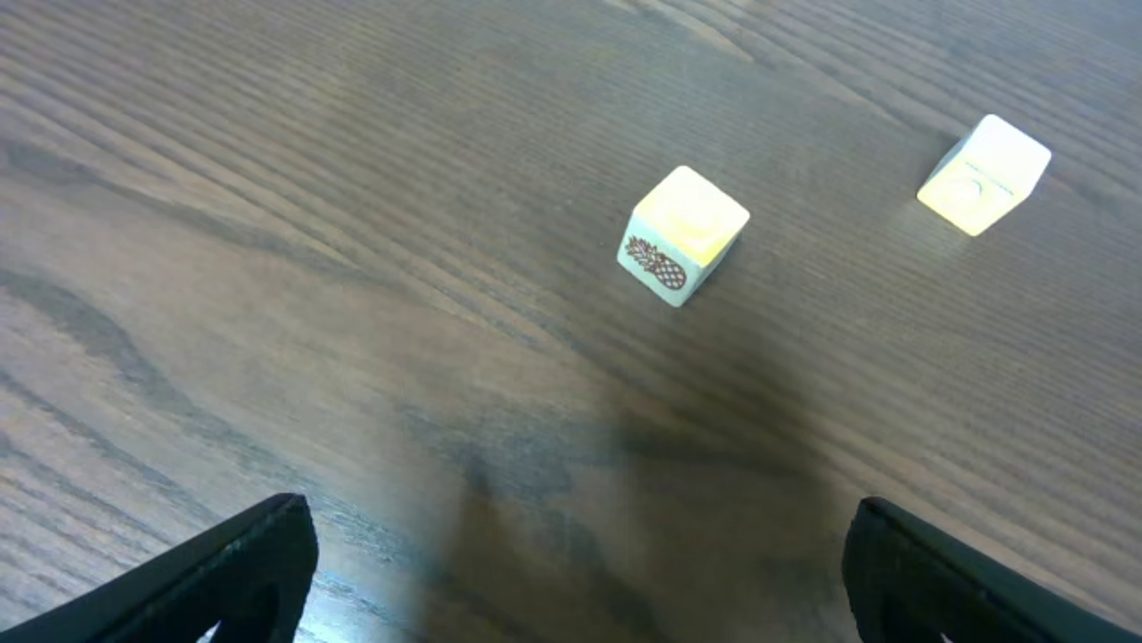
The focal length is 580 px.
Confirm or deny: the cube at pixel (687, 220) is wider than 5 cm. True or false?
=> false
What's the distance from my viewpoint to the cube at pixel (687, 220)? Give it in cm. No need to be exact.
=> ~18 cm
